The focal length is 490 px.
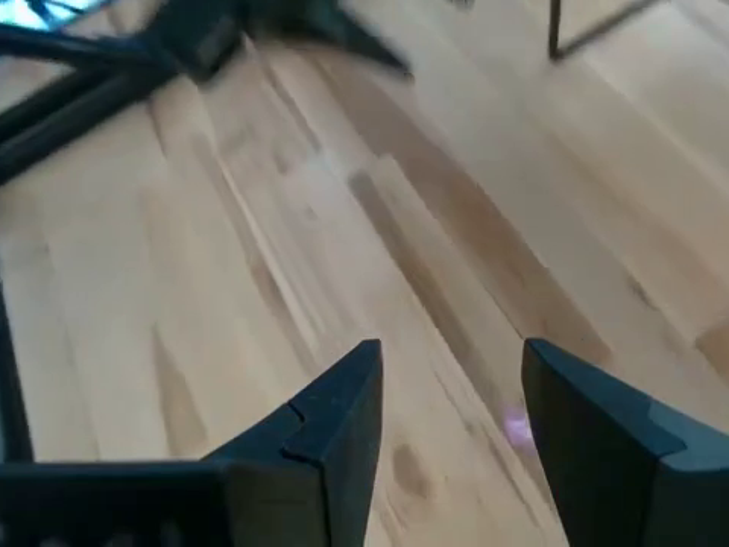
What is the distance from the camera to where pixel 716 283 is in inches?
11.84

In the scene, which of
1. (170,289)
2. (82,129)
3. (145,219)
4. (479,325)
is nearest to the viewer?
(479,325)

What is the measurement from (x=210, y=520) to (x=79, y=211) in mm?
523

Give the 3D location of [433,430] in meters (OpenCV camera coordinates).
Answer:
(0.046, 0.104, 0.321)

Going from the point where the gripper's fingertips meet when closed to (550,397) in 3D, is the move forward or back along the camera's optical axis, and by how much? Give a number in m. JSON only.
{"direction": "back", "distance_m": 0.021}

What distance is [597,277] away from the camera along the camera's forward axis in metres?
0.325

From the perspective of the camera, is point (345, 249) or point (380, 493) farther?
point (345, 249)

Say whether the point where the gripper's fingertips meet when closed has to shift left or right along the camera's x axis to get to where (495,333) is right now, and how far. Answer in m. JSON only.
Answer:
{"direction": "right", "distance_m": 0.069}

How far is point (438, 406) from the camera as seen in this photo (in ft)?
1.069

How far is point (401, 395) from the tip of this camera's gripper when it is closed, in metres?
0.237

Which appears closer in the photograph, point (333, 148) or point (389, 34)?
point (333, 148)

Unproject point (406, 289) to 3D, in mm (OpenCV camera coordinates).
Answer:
(32, 12, 363)

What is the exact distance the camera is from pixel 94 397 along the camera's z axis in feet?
1.333

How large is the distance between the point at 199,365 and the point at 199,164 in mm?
189

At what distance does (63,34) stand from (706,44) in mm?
543

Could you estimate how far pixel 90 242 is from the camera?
1.538ft

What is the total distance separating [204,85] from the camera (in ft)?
1.656

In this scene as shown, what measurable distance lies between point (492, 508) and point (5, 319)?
440 mm

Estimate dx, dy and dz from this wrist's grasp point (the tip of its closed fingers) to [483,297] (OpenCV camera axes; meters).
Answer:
(0.063, -0.002, 0.236)

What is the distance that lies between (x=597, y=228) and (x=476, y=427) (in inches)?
6.46

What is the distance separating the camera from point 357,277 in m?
0.378

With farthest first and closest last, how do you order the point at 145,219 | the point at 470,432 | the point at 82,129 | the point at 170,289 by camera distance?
the point at 82,129, the point at 145,219, the point at 170,289, the point at 470,432

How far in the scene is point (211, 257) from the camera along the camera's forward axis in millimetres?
425

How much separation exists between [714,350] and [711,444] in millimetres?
291

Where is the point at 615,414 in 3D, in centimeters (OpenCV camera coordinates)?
(3.6, 2.0, 6.7)

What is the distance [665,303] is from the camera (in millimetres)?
305

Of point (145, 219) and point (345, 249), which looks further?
point (145, 219)
